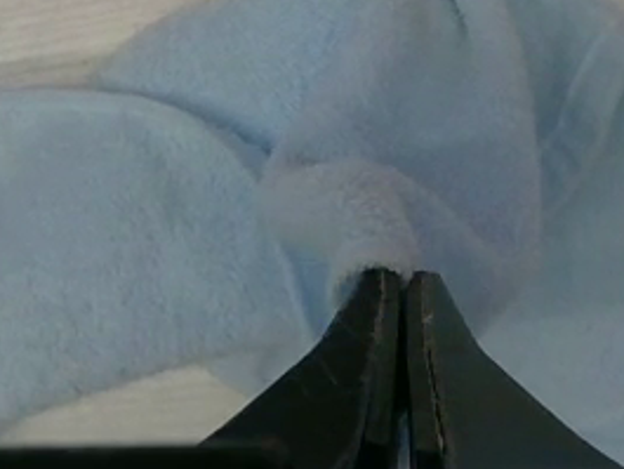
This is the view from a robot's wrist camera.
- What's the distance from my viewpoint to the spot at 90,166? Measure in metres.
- 0.293 m
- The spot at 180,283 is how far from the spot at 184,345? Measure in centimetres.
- 2.0 cm
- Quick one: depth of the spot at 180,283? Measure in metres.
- 0.295 m
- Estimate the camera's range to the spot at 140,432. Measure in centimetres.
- 31.9 cm
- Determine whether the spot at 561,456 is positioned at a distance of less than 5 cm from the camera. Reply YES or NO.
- NO
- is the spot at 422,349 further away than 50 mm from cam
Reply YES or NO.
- YES
